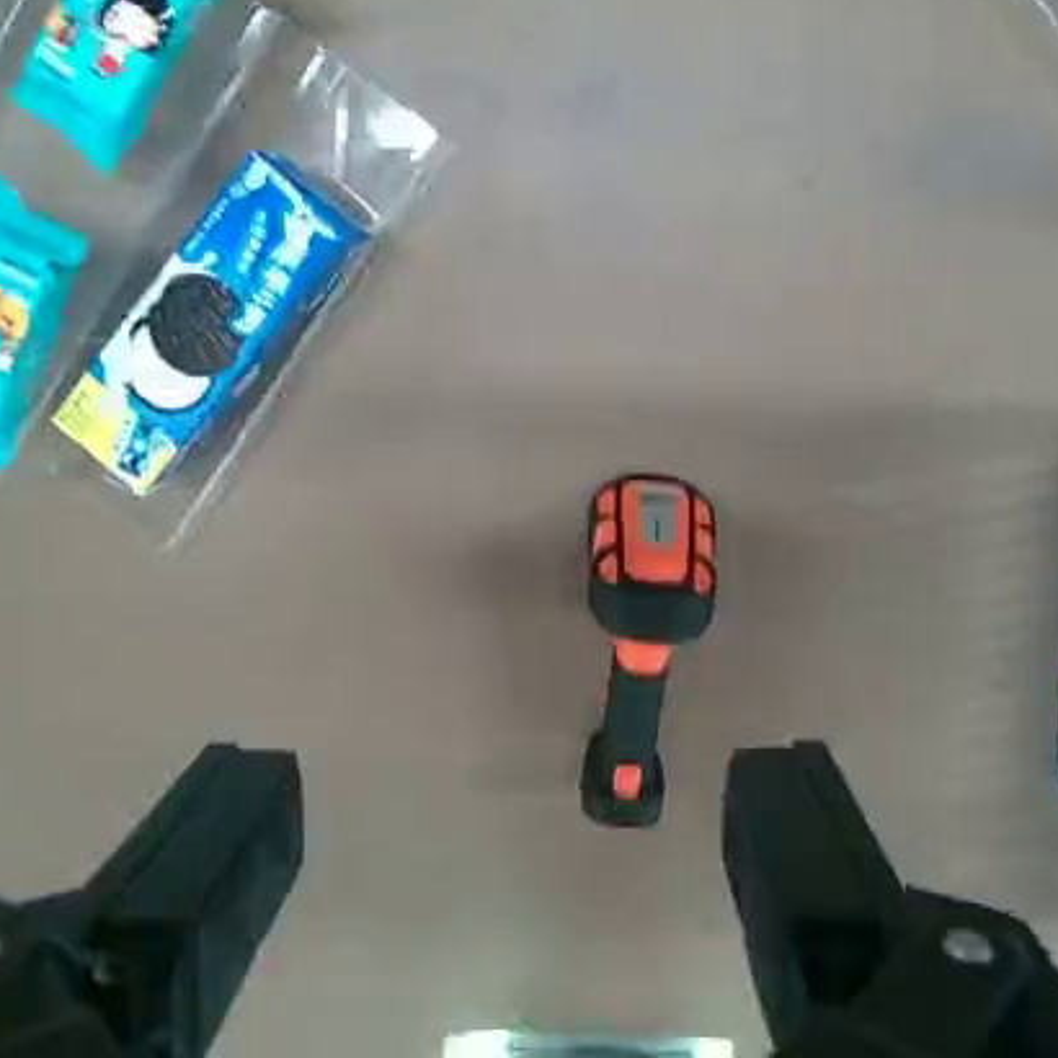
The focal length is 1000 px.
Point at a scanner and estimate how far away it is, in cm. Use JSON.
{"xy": [641, 633], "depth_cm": 52.4}
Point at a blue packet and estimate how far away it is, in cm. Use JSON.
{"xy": [218, 323], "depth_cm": 49.5}
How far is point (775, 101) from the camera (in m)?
0.55
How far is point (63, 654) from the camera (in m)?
0.63
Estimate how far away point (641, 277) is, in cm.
57.3
